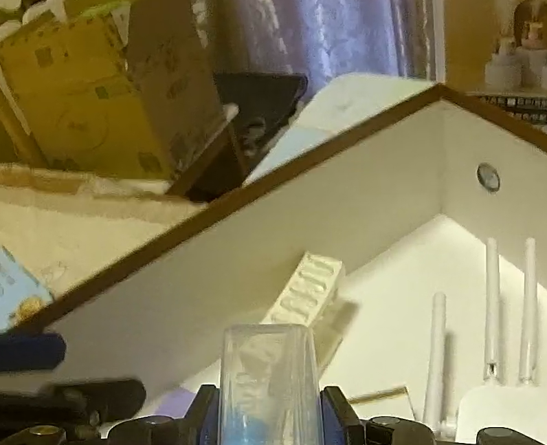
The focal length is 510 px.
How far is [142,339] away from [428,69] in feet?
3.970

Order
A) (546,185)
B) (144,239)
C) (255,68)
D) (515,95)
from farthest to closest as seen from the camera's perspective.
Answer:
(255,68), (144,239), (515,95), (546,185)

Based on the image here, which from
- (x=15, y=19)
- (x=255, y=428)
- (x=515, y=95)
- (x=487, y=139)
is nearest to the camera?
(x=255, y=428)

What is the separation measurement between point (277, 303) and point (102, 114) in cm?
85.0

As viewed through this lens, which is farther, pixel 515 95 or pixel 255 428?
pixel 515 95

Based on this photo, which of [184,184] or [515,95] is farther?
[184,184]

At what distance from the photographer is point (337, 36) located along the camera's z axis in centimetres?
148.2

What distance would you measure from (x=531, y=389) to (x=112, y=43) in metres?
0.908

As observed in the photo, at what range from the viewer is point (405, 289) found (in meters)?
0.348

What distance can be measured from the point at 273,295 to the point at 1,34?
1133 mm

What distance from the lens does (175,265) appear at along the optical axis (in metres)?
0.275

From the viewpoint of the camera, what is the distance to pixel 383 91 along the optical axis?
0.547m

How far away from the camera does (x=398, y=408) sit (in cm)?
24.7

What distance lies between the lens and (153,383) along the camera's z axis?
12.21 inches

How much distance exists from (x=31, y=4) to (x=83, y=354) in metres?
1.217

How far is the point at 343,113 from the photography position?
52.8 centimetres

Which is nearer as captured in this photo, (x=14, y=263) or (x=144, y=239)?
(x=14, y=263)

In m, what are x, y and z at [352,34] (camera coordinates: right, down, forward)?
(0.235, -0.564, 1.455)

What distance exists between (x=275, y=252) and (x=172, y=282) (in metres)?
0.068

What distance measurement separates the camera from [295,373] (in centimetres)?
13.0

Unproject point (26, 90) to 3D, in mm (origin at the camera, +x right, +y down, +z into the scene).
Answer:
(-569, -317, 1070)

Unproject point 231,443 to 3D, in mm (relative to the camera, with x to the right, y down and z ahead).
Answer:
(-10, 54, 117)

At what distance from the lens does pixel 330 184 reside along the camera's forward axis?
1.015ft
